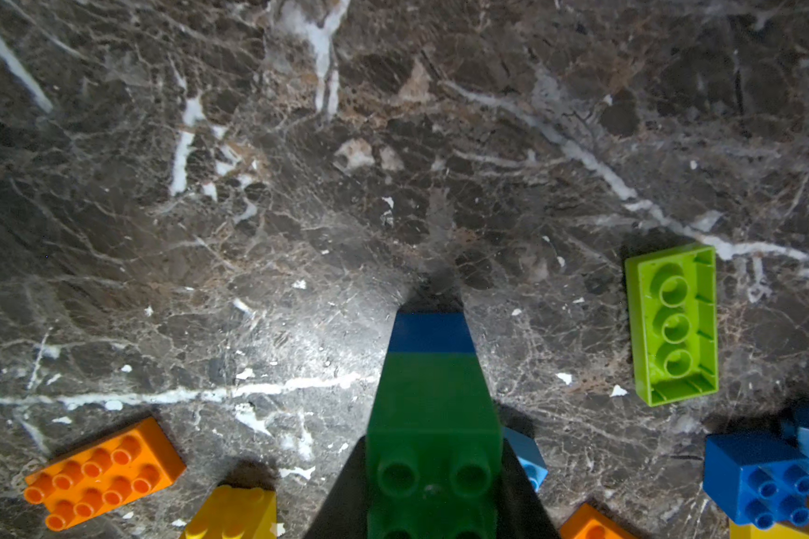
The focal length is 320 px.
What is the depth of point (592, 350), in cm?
15.3
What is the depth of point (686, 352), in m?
0.141
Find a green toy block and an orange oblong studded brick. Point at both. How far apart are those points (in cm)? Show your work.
Green toy block: at (671, 277), depth ~ 13.2 cm
Orange oblong studded brick: at (120, 470), depth ~ 15.1 cm
Offset in the image plane ~ 26.6 cm
Depth offset = 15.1 - 13.2 = 1.9 cm
Total distance = sqrt(offset in the image plane**2 + depth offset**2) = sqrt(26.6**2 + 1.9**2) = 26.7 cm
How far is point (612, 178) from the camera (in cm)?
13.6
